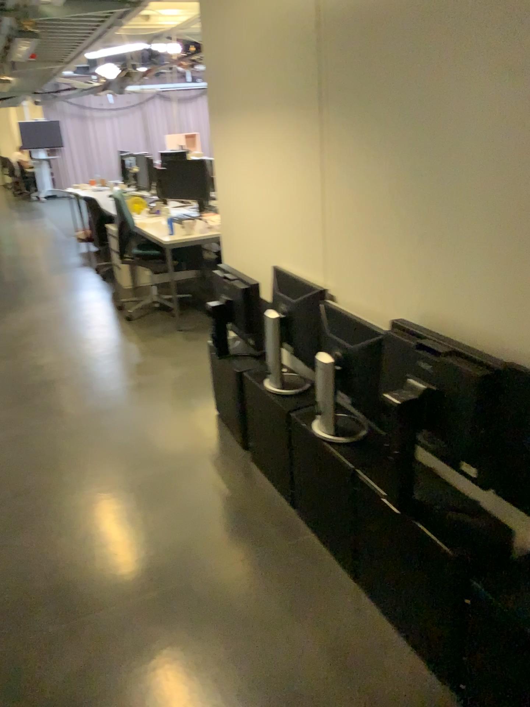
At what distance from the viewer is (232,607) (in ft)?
6.47

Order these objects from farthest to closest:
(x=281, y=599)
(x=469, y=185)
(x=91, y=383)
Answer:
(x=91, y=383) > (x=281, y=599) > (x=469, y=185)

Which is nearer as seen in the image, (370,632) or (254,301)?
(370,632)

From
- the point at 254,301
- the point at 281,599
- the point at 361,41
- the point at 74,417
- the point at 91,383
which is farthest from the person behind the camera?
the point at 91,383

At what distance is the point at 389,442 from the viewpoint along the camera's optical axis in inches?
63.4

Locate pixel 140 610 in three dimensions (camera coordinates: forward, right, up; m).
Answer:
(1.98, -0.41, -0.89)

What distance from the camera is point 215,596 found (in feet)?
6.64

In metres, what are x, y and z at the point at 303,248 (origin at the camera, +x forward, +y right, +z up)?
(2.29, 0.15, 0.38)

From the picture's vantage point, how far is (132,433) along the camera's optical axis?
124 inches

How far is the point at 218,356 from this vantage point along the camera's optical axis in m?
2.94

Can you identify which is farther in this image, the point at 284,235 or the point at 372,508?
the point at 284,235

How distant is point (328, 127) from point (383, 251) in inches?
19.1

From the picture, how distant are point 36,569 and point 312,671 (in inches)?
43.8

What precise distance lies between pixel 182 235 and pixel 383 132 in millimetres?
3331

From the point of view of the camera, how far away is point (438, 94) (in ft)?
4.83

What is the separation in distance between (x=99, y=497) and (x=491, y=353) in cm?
185

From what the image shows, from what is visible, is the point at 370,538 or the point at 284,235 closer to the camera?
the point at 370,538

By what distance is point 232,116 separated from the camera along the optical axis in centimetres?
263

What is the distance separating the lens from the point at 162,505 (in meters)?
2.54

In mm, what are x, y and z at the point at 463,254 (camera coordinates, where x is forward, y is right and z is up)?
(1509, 513, 235)

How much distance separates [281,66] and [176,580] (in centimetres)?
191

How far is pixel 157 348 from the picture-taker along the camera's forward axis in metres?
4.37

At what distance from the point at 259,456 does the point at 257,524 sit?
347mm
